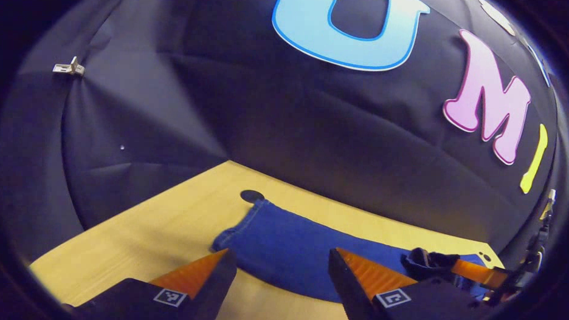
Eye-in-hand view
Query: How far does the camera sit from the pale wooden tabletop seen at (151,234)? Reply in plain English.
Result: The camera sees the pale wooden tabletop seen at (151,234) at a depth of 207 millimetres.
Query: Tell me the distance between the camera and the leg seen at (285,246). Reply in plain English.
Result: The leg seen at (285,246) sits 266 millimetres from the camera.
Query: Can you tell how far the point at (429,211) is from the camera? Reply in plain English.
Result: In camera coordinates, the point at (429,211) has a depth of 393 millimetres.
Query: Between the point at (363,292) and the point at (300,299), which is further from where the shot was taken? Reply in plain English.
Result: Of the point at (300,299) and the point at (363,292), the one with the larger depth is the point at (300,299).
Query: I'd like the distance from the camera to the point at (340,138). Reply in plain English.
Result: The estimated depth of the point at (340,138) from the camera is 386 millimetres.
